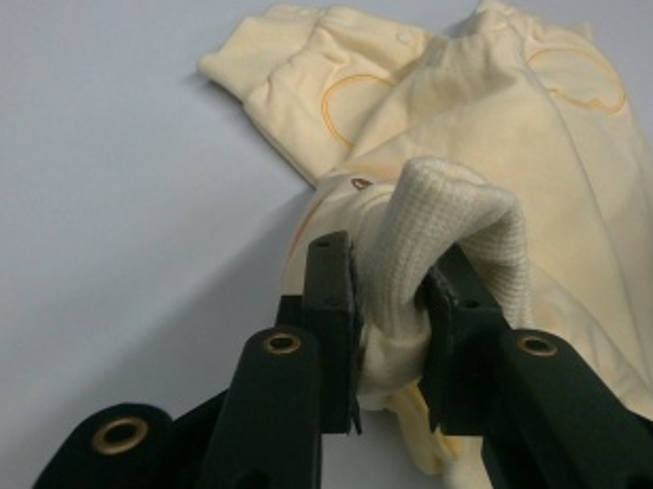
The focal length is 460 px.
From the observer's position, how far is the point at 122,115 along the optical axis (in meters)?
0.221

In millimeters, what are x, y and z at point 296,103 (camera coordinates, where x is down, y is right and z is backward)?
(-72, -15, -234)

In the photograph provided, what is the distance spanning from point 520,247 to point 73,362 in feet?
0.485

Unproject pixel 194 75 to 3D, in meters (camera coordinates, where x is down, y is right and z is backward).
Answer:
(-0.089, -0.069, -0.245)

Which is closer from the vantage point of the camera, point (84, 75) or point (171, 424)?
point (171, 424)

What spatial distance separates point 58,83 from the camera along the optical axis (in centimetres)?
22.5

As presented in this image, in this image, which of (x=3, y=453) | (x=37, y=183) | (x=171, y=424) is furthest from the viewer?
(x=37, y=183)

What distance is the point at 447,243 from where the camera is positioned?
92 mm

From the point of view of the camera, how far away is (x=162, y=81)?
0.782ft

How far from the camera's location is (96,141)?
211 millimetres

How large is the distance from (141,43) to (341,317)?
23.4 centimetres

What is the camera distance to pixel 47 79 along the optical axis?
0.225 m

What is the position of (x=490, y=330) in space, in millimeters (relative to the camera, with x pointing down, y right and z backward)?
(15, 28, -78)

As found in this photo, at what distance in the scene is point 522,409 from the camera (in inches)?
2.43

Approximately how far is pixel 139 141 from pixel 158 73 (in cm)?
4.9

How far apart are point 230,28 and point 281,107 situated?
8.1cm

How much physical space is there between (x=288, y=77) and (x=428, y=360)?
190 millimetres

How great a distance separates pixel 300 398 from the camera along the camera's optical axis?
6.1 cm

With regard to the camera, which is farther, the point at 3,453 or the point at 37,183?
the point at 37,183

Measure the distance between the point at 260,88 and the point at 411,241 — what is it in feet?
0.559

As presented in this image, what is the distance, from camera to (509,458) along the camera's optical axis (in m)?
0.068

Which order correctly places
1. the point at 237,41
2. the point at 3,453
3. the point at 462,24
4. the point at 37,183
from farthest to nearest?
the point at 462,24, the point at 237,41, the point at 37,183, the point at 3,453

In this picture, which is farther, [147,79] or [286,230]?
[147,79]
